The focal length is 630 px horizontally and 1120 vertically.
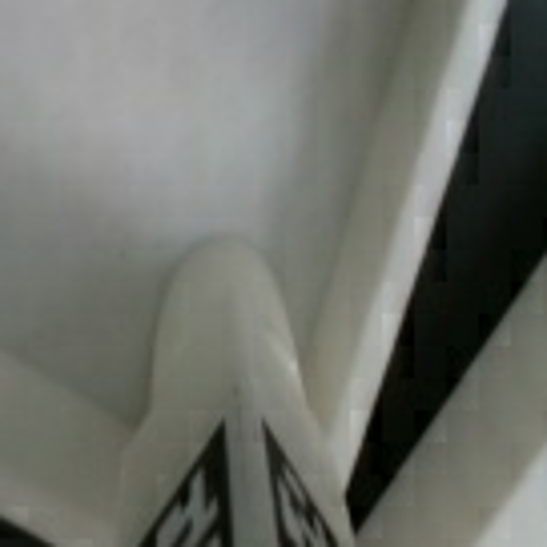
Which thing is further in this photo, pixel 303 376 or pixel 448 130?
pixel 303 376

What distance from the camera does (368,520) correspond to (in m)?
0.171

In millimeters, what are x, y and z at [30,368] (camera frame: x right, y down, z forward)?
(-58, 13, 150)

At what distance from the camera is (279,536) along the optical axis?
86 millimetres

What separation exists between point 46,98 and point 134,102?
0.019 meters

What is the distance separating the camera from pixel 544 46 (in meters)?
0.151

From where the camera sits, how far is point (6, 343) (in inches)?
5.84

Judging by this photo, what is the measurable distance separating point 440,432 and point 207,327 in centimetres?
7.0

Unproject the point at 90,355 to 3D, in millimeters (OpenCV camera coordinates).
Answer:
(-44, 11, 151)

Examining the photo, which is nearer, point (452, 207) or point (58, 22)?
point (58, 22)

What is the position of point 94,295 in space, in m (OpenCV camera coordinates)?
(-0.042, 0.003, 0.149)

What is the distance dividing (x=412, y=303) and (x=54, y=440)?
88 millimetres

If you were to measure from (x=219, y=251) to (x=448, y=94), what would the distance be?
0.053 meters

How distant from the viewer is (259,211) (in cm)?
14.9

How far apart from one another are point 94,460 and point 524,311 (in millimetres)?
106

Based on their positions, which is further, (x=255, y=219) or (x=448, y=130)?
(x=255, y=219)

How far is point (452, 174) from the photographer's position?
15.4cm

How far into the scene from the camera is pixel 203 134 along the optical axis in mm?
144

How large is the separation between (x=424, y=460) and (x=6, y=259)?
10.6 cm

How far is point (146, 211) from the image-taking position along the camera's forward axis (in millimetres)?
146

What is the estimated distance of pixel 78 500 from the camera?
0.133m
